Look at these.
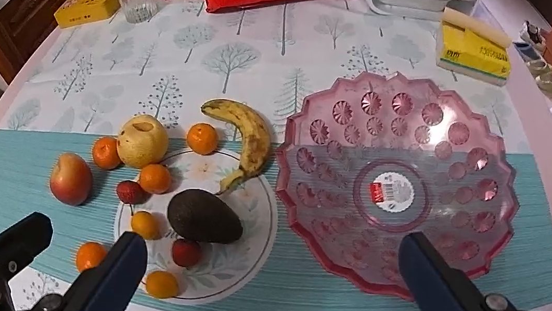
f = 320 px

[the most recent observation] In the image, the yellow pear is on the left.
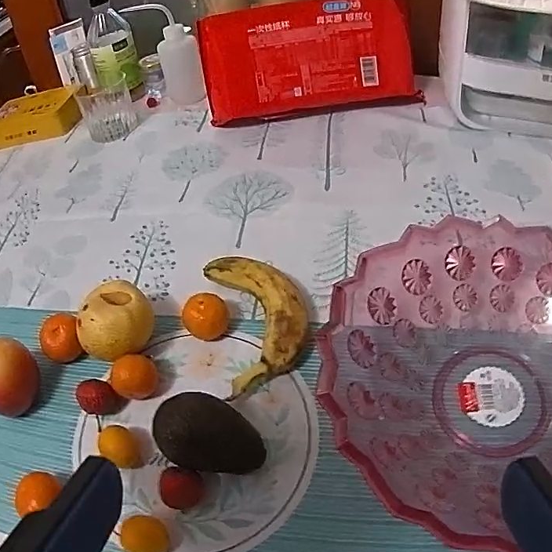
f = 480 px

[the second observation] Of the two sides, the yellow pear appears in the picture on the left.
